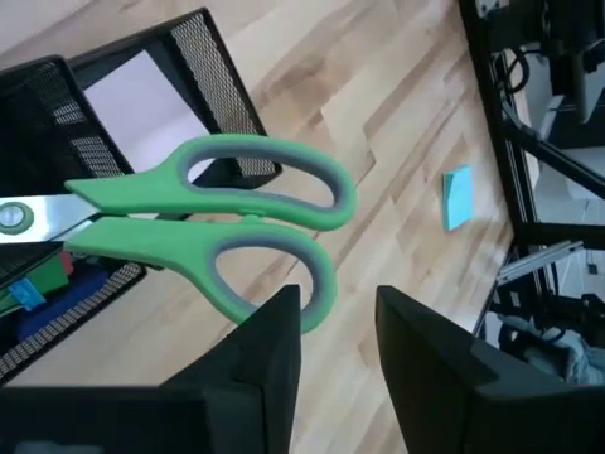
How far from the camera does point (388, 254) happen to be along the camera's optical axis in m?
0.45

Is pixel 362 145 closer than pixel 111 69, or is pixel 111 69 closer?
pixel 111 69

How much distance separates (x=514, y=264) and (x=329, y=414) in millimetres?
479

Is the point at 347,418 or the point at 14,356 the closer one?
the point at 14,356

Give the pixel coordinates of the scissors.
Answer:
(211, 221)

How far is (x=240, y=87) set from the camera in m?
0.24

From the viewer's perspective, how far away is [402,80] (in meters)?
0.45

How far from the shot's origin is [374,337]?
44.1 centimetres

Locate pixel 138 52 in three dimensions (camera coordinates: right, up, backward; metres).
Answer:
(-0.095, 0.101, -0.236)

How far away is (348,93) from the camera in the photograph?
0.38m

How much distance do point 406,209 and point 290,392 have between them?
1.351ft

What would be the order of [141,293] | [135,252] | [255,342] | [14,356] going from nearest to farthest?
[255,342], [135,252], [14,356], [141,293]

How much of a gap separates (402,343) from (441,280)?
1.623 feet

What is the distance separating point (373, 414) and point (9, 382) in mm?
357

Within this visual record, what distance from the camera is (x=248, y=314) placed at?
12.1 cm

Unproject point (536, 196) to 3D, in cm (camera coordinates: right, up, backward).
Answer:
(41.7, 5.5, -72.5)

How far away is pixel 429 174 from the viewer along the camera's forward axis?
0.50m

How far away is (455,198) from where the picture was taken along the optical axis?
0.55 metres
